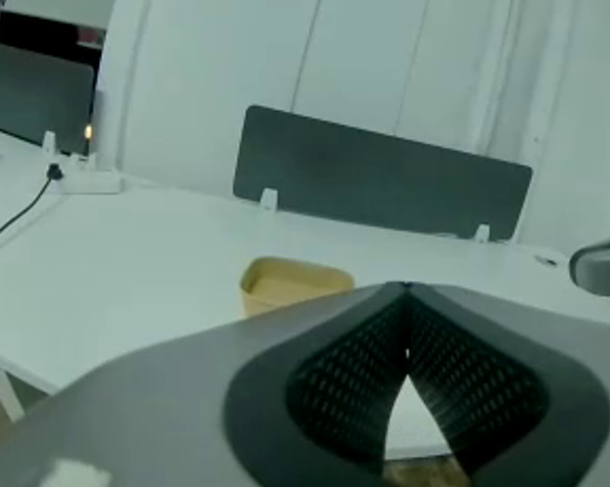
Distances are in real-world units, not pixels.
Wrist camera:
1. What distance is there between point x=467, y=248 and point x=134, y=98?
40.4 inches
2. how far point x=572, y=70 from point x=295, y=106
35.6 inches
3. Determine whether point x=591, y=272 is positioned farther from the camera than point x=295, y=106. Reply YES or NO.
NO
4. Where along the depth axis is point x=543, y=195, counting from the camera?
33.4 inches
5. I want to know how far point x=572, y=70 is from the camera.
26.3 inches
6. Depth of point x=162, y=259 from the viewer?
23.1 inches
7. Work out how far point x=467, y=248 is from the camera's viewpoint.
32.4 inches
